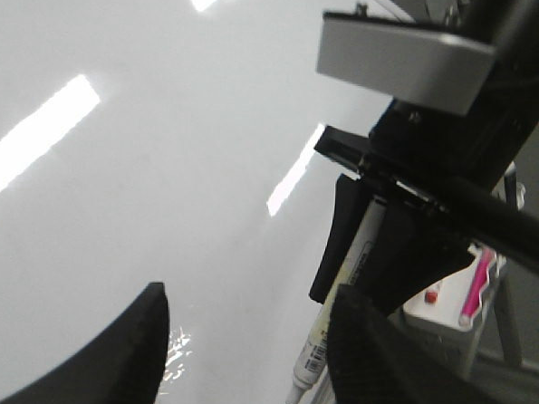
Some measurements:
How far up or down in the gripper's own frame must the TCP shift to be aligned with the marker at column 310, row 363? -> 0.096 meters down
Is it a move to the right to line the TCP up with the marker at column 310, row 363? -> yes
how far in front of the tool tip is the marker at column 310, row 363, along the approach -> 0.089 meters
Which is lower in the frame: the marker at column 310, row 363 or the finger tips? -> the marker at column 310, row 363
